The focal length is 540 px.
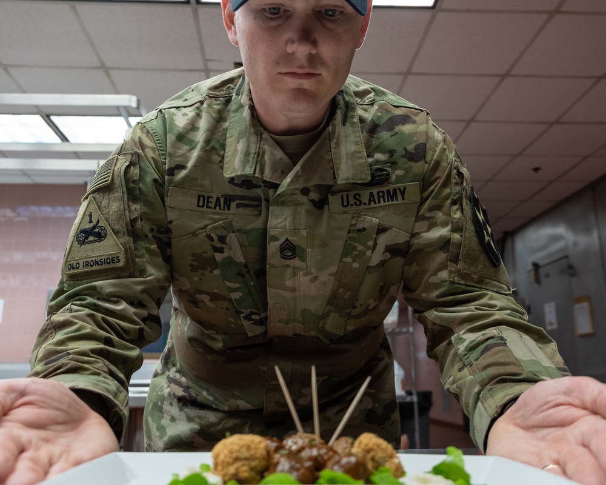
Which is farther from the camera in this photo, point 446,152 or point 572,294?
point 572,294

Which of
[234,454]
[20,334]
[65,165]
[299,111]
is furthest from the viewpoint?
[20,334]

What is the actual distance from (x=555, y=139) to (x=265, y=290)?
4.35 meters

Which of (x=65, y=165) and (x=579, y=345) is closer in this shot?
(x=65, y=165)

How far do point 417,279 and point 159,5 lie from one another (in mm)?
2752

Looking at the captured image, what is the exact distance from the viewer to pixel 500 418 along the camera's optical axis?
76 centimetres

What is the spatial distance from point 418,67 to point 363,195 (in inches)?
115

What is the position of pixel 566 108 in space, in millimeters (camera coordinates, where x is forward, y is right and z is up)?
(4164, 2033, 1029)

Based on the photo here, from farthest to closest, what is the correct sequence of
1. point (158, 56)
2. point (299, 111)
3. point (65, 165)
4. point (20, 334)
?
point (20, 334) > point (158, 56) > point (65, 165) > point (299, 111)

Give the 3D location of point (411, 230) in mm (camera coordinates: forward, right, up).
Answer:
(1072, 216, 25)

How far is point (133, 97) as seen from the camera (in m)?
2.52

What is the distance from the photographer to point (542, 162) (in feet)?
16.9

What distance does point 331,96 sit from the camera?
98 cm

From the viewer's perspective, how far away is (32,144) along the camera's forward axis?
2.65m

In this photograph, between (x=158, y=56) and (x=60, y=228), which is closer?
(x=158, y=56)

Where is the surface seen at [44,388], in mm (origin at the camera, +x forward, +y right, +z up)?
(654, -313, -177)

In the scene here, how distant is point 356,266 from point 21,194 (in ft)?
18.3

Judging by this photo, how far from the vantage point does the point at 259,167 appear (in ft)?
3.44

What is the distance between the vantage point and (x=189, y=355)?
1139 millimetres

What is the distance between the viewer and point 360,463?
0.58m

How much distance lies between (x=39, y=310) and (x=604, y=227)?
5692mm

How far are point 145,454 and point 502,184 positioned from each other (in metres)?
5.70

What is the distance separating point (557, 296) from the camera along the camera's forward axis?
641cm
